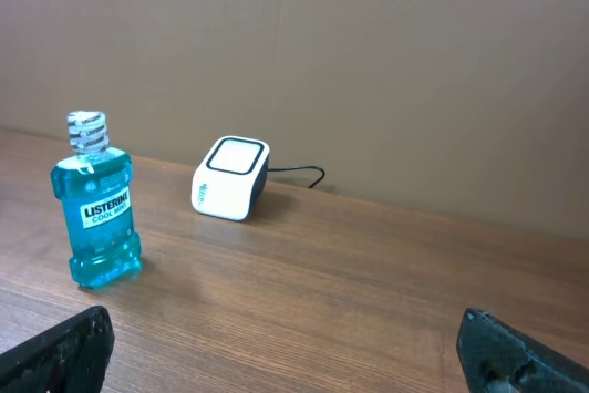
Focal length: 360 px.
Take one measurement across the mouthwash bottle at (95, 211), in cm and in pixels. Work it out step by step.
Actual size ≈ 17.4 cm
Opposite edges: (84, 111), (103, 285)
Size in pixels = sqrt((103 - 84)^2 + (285 - 111)^2) = 175 px
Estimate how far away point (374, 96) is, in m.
0.584
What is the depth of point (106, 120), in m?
0.731
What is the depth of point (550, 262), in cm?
49.8
